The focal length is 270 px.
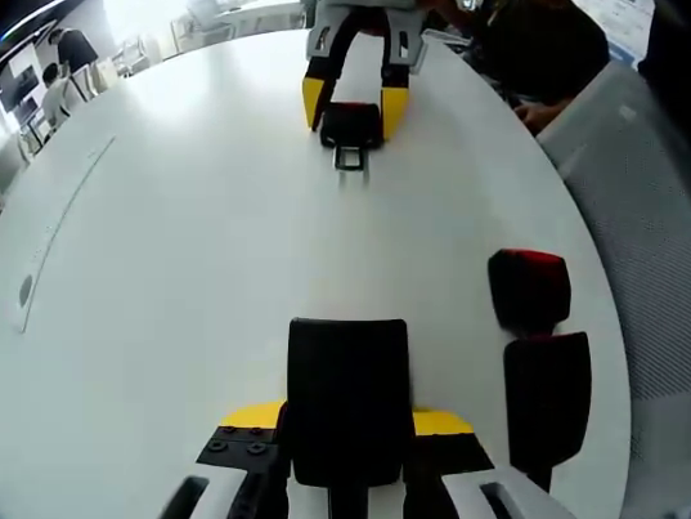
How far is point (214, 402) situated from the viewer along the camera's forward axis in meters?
0.112

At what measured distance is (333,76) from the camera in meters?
0.202

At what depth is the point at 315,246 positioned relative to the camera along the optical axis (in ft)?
0.520

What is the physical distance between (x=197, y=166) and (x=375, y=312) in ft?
0.596

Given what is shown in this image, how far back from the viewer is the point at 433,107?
0.253 meters

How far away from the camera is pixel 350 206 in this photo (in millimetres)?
174

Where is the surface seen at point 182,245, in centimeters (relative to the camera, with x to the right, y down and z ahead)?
(-10.7, -1.1, 15.6)

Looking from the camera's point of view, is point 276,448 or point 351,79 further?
point 351,79

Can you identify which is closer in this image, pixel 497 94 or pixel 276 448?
pixel 276 448

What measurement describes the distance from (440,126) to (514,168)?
8.1 cm

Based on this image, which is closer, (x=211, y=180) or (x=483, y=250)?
(x=483, y=250)

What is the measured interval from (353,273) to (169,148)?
0.721 ft

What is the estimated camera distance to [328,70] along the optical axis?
0.640 ft

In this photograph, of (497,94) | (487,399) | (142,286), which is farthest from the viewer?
(497,94)

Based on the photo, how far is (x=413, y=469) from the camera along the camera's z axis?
60 mm

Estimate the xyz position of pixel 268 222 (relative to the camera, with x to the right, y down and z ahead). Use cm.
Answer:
(-4.8, -2.4, 16.6)

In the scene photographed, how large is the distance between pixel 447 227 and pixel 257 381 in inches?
5.74

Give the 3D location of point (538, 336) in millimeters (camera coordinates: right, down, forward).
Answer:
(101, 38, 112)

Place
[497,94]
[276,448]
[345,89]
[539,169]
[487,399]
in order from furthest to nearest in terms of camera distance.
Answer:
[497,94] → [345,89] → [539,169] → [487,399] → [276,448]

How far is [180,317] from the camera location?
0.133m

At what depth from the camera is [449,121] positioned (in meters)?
0.240

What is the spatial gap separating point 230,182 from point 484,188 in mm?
195

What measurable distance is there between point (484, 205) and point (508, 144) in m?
0.117
